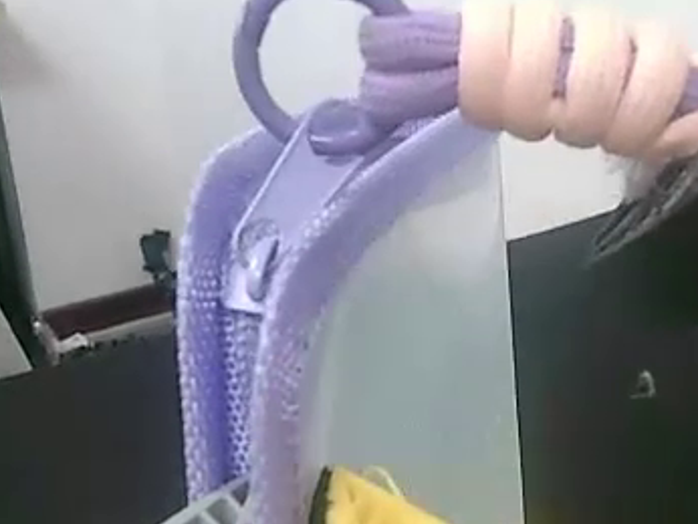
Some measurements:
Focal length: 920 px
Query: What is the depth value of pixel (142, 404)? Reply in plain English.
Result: The z-distance from the camera to pixel (142, 404) is 17.0 in.
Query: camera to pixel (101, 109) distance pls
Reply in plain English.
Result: From where the picture was taken, pixel (101, 109) is about 65.1 in away.
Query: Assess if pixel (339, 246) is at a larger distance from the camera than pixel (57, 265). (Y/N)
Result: N
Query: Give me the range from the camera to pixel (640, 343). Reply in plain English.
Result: In camera coordinates, pixel (640, 343) has a depth of 18.7 in.
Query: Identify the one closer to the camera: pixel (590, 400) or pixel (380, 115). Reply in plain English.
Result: Between pixel (590, 400) and pixel (380, 115), the one more in the foreground is pixel (380, 115).
